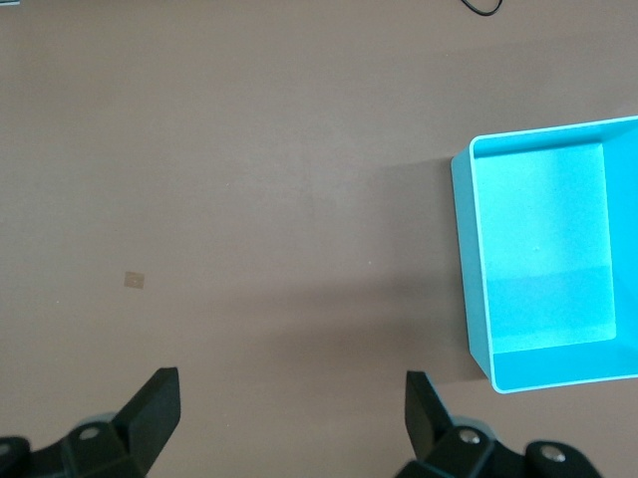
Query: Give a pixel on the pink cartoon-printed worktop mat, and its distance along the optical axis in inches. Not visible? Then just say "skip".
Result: skip
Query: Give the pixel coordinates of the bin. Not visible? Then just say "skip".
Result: 465,259
